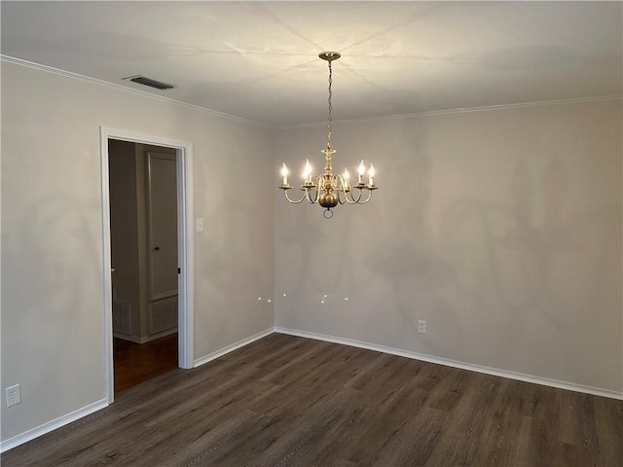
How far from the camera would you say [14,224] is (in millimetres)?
2770

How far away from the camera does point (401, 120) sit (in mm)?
4379

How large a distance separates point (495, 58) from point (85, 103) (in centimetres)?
273

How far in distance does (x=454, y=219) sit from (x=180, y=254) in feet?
8.34

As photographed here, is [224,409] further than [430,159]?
No

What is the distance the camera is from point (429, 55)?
258 centimetres

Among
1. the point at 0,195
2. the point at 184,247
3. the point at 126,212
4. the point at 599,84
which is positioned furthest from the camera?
the point at 126,212

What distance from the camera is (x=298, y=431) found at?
10.1 ft

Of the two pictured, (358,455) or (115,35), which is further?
(358,455)

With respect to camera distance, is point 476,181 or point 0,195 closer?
point 0,195

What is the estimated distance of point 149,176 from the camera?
4.88 metres

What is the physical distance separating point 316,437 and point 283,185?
66.9 inches

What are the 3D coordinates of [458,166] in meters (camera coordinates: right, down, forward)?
(1.35, -0.62, 4.13)

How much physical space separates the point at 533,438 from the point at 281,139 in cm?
368

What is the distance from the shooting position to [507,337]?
13.1ft

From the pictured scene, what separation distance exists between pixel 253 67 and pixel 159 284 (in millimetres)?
3124

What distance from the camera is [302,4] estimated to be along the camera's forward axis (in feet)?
6.26

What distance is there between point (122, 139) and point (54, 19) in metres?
1.38

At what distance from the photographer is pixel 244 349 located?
15.3 feet

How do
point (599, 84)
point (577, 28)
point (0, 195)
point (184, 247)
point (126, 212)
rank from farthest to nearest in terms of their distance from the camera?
point (126, 212) → point (184, 247) → point (599, 84) → point (0, 195) → point (577, 28)

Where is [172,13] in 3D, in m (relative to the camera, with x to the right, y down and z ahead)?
(-0.62, -0.99, 2.01)

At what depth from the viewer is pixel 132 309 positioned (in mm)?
4945

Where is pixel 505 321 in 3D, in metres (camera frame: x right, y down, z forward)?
(1.74, 0.79, 4.00)
